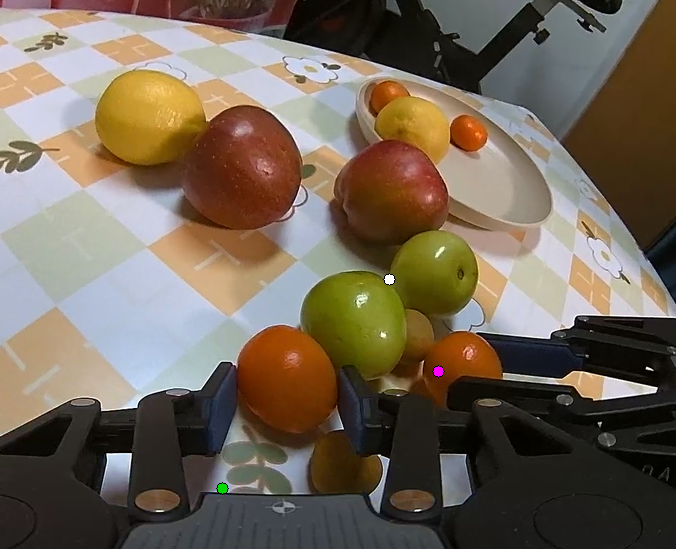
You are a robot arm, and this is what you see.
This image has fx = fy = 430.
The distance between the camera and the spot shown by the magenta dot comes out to 18 cm.
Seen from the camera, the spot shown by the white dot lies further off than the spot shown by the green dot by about 8 cm.
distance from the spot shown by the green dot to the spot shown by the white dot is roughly 13 cm
